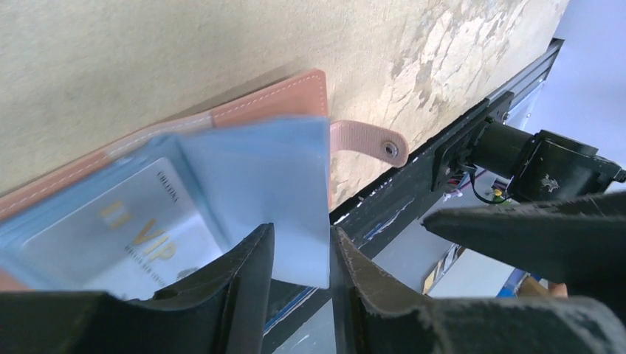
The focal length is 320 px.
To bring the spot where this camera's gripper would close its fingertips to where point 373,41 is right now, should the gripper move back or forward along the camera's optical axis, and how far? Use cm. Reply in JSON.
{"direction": "forward", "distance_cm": 5.2}

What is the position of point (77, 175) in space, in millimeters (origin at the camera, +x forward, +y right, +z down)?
(114, -87, -2)

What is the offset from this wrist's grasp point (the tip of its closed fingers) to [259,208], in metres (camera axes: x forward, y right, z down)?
(0.001, -0.020, -0.011)

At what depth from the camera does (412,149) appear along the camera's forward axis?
0.330 metres

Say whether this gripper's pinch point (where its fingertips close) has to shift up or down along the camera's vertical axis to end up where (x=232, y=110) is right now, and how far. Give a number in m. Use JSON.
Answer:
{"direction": "up", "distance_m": 0.055}

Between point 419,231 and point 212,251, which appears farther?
point 419,231

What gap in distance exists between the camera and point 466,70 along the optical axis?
1.077ft

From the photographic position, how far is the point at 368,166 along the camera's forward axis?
27.9 cm

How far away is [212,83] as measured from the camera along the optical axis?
13.7cm

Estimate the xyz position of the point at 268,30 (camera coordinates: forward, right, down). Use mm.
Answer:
(144, -23, -68)

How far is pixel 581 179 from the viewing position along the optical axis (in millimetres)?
329

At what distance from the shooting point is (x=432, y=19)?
23.7 cm

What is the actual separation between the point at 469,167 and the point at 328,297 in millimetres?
246

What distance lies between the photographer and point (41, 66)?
0.313 ft

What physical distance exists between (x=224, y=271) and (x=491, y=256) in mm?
103

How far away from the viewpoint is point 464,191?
51.9 centimetres

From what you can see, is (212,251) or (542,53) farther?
(542,53)

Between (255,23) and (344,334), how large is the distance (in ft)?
0.416

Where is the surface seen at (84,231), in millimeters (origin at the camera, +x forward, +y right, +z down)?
(116, -86, 19)

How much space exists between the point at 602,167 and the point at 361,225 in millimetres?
253

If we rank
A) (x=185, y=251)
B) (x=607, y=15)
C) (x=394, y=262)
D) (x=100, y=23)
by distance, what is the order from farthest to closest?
(x=607, y=15) → (x=394, y=262) → (x=185, y=251) → (x=100, y=23)

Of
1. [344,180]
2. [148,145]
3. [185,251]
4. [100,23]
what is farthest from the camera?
[344,180]

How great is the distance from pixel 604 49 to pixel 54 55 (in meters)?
0.704

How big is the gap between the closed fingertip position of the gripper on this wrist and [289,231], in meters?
0.008

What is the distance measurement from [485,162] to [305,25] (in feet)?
1.115

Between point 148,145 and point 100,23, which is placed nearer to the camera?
point 100,23

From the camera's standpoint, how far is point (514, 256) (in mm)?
122
